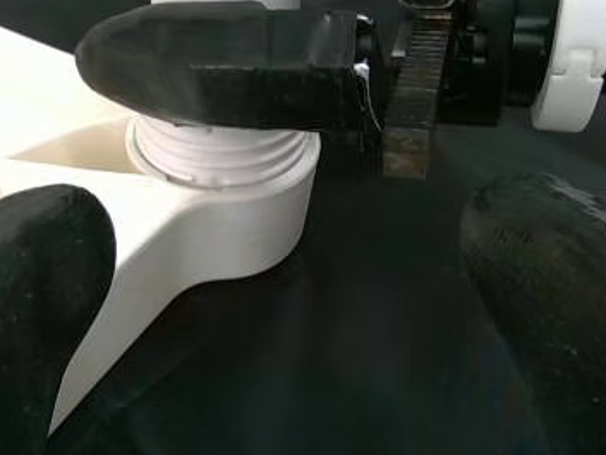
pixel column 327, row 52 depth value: 13 centimeters
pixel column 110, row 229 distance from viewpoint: 10 centimeters
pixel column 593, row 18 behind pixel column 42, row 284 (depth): 5 centimeters
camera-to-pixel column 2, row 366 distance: 6 centimeters
